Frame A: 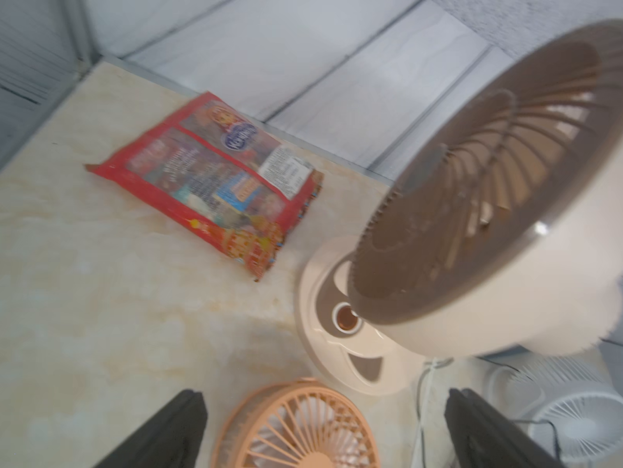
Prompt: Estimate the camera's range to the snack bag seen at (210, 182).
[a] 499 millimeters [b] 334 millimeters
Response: [b] 334 millimeters

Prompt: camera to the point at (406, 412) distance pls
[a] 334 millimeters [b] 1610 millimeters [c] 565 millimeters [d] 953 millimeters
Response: [a] 334 millimeters

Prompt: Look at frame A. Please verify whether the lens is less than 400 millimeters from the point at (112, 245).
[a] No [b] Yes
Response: [b] Yes

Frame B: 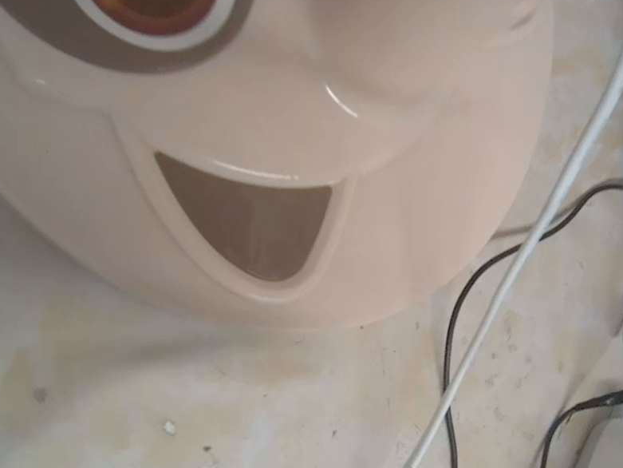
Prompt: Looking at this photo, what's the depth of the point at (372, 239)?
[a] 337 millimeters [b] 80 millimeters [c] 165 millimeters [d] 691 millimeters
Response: [c] 165 millimeters

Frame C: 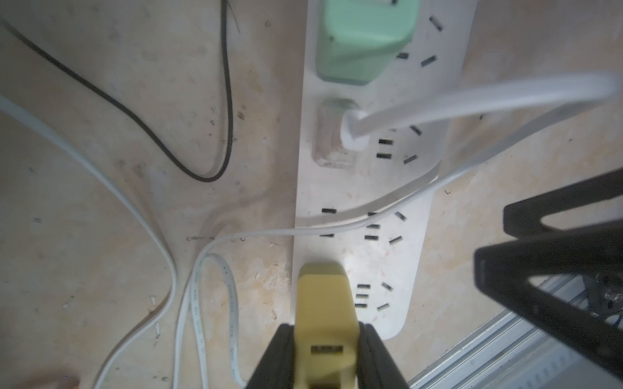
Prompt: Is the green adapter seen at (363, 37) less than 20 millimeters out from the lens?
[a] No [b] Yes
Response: [a] No

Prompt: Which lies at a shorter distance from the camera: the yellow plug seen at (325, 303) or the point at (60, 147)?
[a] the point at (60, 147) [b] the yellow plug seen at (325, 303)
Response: [b] the yellow plug seen at (325, 303)

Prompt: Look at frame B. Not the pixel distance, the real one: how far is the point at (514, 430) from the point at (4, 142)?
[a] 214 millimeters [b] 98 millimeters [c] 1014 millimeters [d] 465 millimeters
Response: [a] 214 millimeters

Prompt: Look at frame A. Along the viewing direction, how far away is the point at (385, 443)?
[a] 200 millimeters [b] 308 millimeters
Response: [b] 308 millimeters

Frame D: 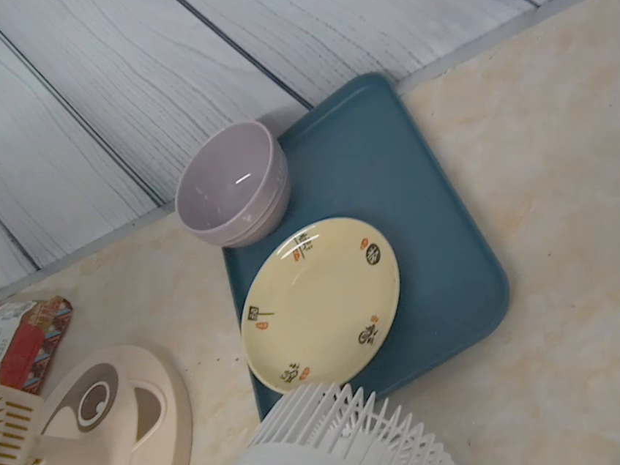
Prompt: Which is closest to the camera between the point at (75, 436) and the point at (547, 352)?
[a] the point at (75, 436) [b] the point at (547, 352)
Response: [b] the point at (547, 352)

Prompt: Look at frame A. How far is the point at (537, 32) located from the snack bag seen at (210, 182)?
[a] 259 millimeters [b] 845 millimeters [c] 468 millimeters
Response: [c] 468 millimeters

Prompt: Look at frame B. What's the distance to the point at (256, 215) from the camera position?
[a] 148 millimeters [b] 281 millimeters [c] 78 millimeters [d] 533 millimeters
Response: [a] 148 millimeters

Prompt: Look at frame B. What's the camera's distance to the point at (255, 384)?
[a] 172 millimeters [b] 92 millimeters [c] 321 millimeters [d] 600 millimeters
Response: [a] 172 millimeters

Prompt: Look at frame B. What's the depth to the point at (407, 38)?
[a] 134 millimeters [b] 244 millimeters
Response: [a] 134 millimeters

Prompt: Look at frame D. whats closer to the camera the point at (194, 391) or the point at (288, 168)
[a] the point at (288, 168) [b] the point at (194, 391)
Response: [b] the point at (194, 391)

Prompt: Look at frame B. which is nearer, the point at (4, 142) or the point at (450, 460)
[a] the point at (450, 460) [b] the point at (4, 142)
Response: [b] the point at (4, 142)

